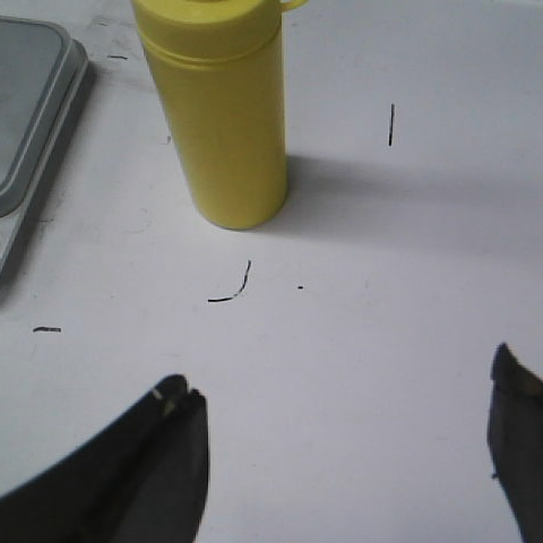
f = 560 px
Operator: For alignment with the bottle at column 213, row 51, is a left correction of the hand required?
Robot: Yes
Operator: For alignment with the scale at column 32, row 65, is a left correction of the hand required?
Robot: Yes
Operator: What is the projected distance from the fingertips to the bottle at column 213, row 51 along the approach direction? No need to be exact.
Robot: 6 inches
